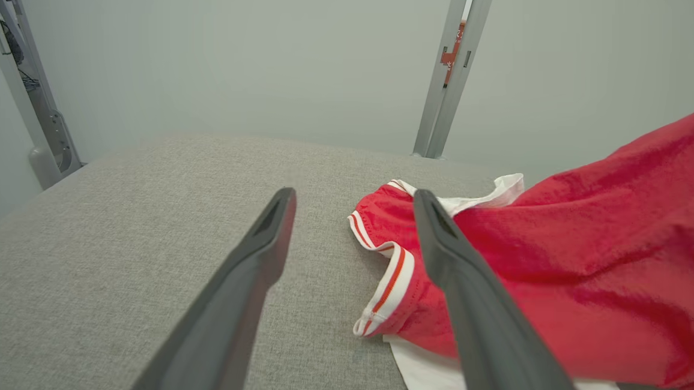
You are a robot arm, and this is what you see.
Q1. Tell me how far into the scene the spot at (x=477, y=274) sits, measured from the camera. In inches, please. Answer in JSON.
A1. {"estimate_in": 2.9}

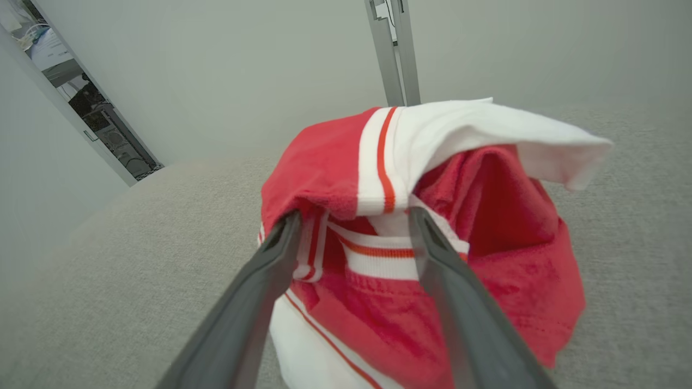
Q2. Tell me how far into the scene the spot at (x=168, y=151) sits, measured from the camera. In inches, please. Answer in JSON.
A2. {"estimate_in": 39.5}

